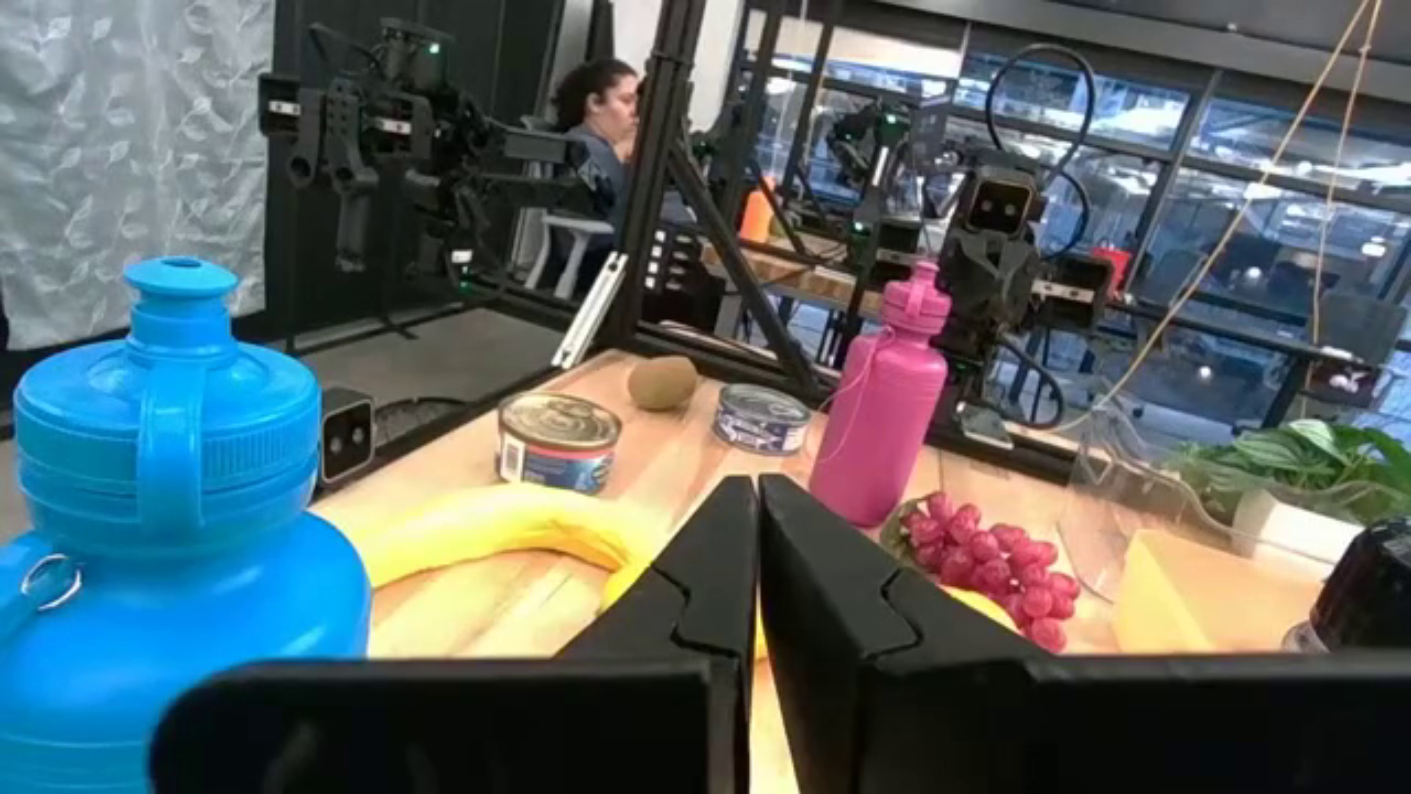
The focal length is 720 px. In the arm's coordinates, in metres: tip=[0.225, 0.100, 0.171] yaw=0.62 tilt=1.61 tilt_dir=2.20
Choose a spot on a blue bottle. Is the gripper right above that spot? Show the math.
Blue bottle: pixel (179, 576)
Where the gripper would land: below the image
Offset right in the image: about -0.106 m
Offset up in the image: about 0.022 m
Image right, in the arm's axes = (cos(yaw), sin(yaw)) = (cos(0.62), sin(0.62)) = (0.814, 0.581)
Image up, in the arm's axes = (-sin(yaw), cos(yaw)) = (-0.581, 0.814)
Move = offset right * image right + offset up * image up = -0.106 * (0.814, 0.581) + 0.022 * (-0.581, 0.814) = (-0.099, -0.044) m
Target = tip + move = (0.225, 0.100) + (-0.099, -0.044) = (0.126, 0.056) m
Distance to move = sqrt((-0.099)^2 + (-0.044)^2) = 0.108 m
Lined up (within 0.02 m)? 0.108 >= 0.02, so no
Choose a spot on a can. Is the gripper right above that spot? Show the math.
Can: pixel (561, 431)
Where the gripper would land: below the image
Offset right in the image: about -0.080 m
Offset up in the image: about 0.352 m
Image right, in the arm's axes = (cos(yaw), sin(yaw)) = (cos(0.62), sin(0.62)) = (0.814, 0.581)
Image up, in the arm's axes = (-sin(yaw), cos(yaw)) = (-0.581, 0.814)
Move = offset right * image right + offset up * image up = -0.080 * (0.814, 0.581) + 0.352 * (-0.581, 0.814) = (-0.270, 0.240) m
Target = tip + move = (0.225, 0.100) + (-0.270, 0.240) = (-0.045, 0.340) m
Distance to move = sqrt((-0.270)^2 + 0.240^2) = 0.361 m
Lined up (within 0.02 m)? 0.361 >= 0.02, so no
